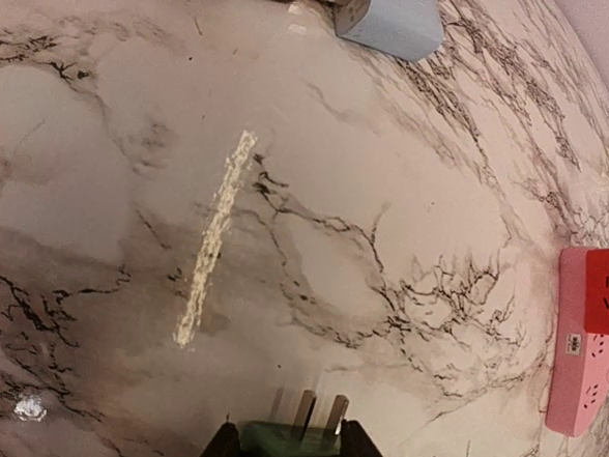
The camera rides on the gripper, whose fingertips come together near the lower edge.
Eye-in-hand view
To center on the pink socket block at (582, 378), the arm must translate right.
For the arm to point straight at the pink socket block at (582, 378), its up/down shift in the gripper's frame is 7.2 cm down.
